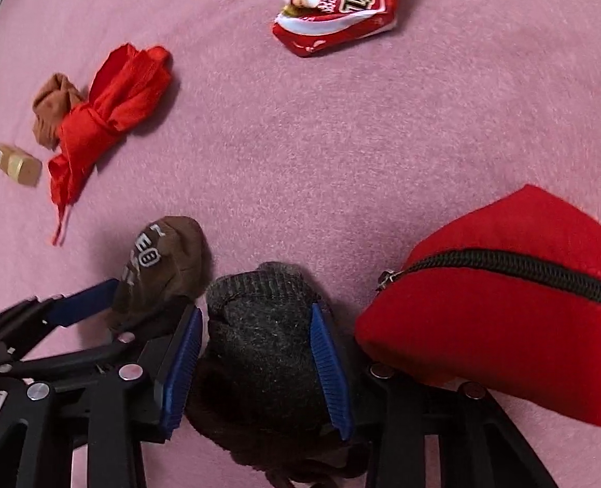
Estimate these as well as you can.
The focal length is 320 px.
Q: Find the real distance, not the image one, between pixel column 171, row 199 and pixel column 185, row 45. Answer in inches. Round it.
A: I'd say 4 inches.
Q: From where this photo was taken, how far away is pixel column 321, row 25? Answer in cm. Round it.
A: That's 12 centimetres.
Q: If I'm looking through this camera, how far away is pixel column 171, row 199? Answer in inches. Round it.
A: 6 inches or so.
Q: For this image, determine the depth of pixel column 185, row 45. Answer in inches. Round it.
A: The depth is 7 inches.
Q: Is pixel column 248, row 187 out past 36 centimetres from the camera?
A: Nope
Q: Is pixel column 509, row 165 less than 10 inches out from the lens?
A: Yep
